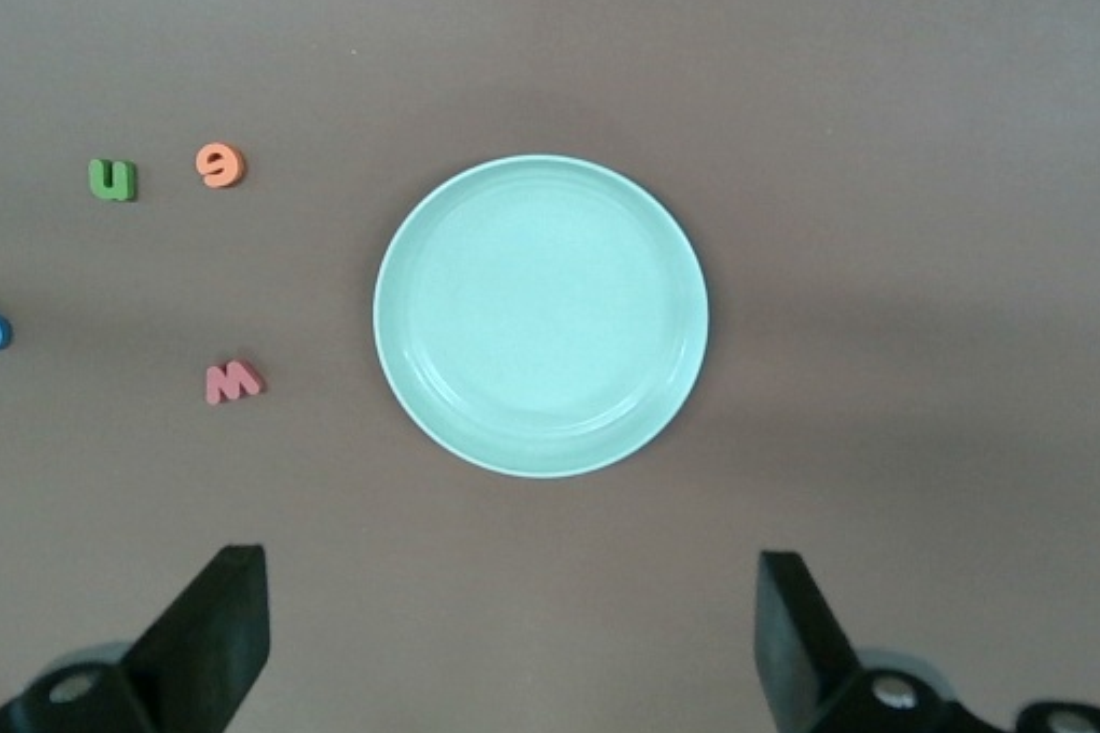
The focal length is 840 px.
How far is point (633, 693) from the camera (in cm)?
57.5
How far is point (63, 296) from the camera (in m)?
0.53
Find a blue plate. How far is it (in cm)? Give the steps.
Location: (542, 300)
Edges: (374, 316), (706, 316)
Size in the image = 706 − 374 = 332 px
True size ≈ 19.8 cm
Depth = focal length × true size ÷ size in the image = 840 × 19.8 ÷ 332 = 50.1 cm
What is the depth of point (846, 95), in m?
0.49
